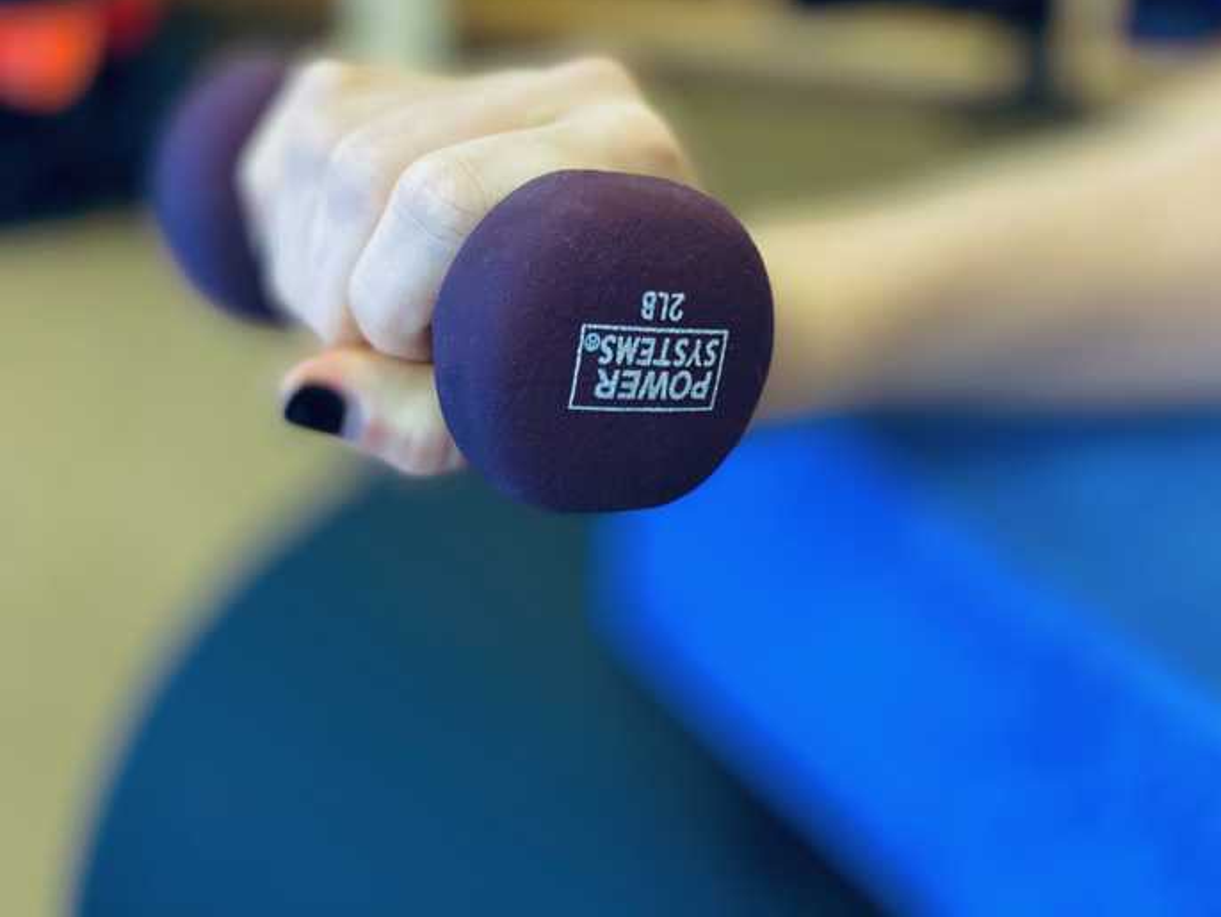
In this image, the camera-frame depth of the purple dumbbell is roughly 440 mm.
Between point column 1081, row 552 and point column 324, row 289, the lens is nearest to point column 324, row 289.
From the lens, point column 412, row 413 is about 486 mm away.
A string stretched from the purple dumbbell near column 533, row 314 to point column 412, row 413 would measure 58 mm.
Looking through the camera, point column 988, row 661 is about 645 mm away.
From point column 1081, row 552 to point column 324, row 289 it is 253 mm.
